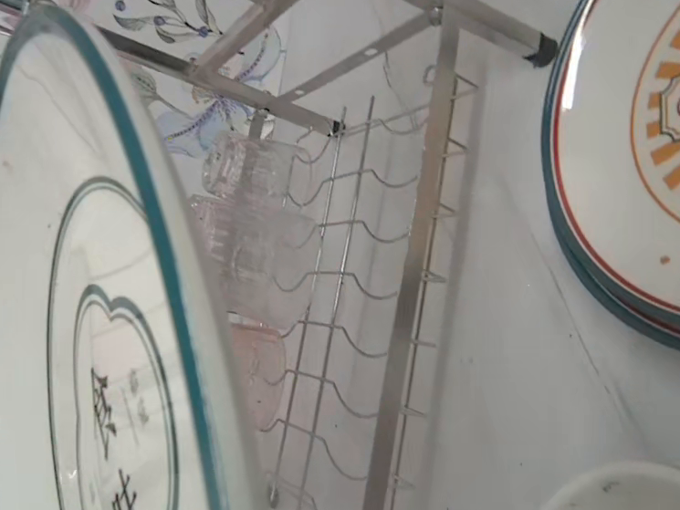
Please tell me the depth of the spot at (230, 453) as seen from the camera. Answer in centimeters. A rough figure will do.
7 cm.
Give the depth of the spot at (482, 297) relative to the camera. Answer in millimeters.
382 mm.
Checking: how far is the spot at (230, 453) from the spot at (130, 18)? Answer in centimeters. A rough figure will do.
73 cm.
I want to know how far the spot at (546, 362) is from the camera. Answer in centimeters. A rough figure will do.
33 cm.
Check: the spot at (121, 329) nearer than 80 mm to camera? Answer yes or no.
No.
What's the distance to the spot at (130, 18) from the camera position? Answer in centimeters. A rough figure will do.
70 cm.
